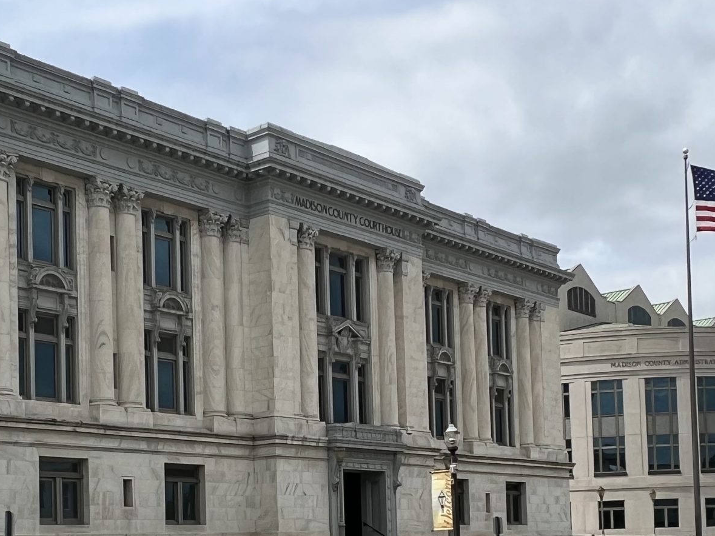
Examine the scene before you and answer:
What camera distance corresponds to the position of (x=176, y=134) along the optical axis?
53980 mm

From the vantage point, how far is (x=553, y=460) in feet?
255

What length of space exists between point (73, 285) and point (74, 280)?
203 mm

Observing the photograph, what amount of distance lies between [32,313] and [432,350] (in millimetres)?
26415

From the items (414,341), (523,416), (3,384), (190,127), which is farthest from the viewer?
(523,416)

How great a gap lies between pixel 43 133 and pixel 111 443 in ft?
36.1

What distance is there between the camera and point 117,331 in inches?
1997

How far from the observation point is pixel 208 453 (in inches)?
2096

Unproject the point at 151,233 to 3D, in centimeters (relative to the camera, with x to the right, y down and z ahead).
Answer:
(-767, -128, 5283)

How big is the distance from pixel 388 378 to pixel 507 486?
14.6 m

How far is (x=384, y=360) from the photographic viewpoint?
62.5 meters

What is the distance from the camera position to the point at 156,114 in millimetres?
53063

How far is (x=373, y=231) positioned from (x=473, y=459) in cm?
1431

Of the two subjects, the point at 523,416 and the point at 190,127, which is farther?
the point at 523,416

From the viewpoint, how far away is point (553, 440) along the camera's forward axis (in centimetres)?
7861

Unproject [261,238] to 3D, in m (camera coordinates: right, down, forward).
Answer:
(-3.83, -1.17, 56.57)

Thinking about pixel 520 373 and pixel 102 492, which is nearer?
pixel 102 492

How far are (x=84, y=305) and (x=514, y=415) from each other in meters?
32.4

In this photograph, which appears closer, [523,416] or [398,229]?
[398,229]

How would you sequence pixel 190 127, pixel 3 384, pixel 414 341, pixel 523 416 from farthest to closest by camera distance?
pixel 523 416 → pixel 414 341 → pixel 190 127 → pixel 3 384

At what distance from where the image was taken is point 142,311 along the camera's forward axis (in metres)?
51.3

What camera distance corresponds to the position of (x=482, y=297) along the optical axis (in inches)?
2894

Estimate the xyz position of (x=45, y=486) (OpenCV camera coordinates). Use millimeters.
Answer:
(-10468, 7361, 47128)
